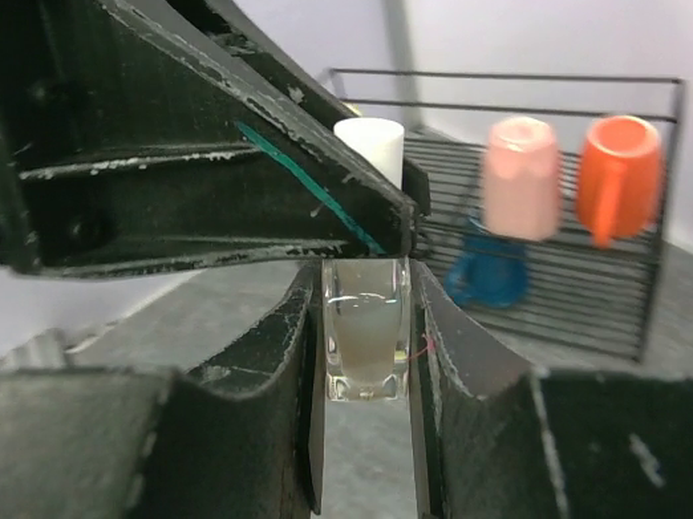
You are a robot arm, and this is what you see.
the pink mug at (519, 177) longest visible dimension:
12 cm.
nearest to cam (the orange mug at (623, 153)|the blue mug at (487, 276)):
The orange mug.
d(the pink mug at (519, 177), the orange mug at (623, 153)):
9 cm.
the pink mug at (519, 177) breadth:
7 cm.
